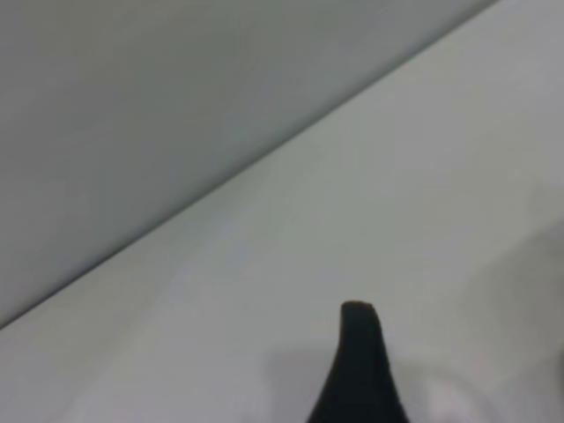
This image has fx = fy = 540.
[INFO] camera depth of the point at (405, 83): 50.4 centimetres
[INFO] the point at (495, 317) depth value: 43.0 centimetres
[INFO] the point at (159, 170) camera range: 45.9 centimetres
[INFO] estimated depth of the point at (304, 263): 46.6 centimetres
